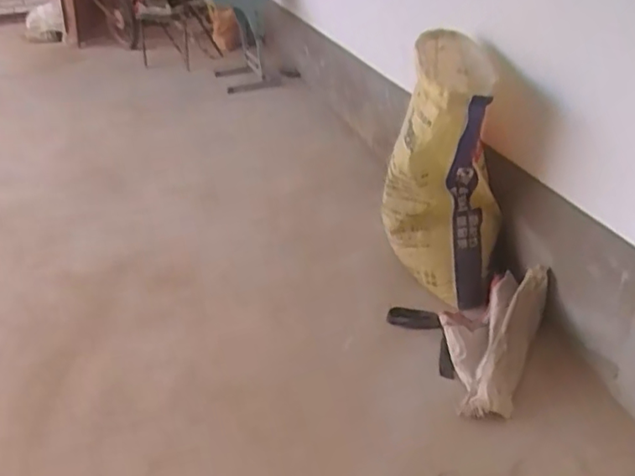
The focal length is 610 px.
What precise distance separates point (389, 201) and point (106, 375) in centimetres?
87.7

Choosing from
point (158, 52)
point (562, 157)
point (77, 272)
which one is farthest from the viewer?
point (158, 52)

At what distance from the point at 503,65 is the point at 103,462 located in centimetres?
138.9

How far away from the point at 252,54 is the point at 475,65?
1207 mm

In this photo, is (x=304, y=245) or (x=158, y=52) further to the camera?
(x=158, y=52)

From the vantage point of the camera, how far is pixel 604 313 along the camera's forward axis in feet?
4.903

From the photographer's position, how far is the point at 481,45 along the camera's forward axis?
159.0 cm

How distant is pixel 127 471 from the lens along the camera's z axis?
141.9cm

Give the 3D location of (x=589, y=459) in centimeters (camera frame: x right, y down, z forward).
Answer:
(60.7, 49.6, 136.9)

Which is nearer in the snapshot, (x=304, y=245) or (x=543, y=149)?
(x=543, y=149)

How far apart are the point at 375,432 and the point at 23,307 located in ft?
3.467

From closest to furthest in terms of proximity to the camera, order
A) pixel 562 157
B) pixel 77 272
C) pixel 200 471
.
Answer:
pixel 200 471 → pixel 562 157 → pixel 77 272

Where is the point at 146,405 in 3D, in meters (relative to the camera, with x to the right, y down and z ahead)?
(-0.430, 0.420, 1.538)

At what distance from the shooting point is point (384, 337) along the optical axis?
67.21 inches

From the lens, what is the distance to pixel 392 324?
1.731 metres

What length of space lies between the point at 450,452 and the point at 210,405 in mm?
595

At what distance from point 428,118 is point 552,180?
0.367 m

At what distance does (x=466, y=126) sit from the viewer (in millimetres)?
1460

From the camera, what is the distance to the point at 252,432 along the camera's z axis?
4.880 ft

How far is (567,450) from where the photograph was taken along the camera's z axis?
1396 millimetres

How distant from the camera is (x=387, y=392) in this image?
1.574 meters

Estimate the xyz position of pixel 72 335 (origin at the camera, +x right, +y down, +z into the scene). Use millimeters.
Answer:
(-677, 270, 1693)
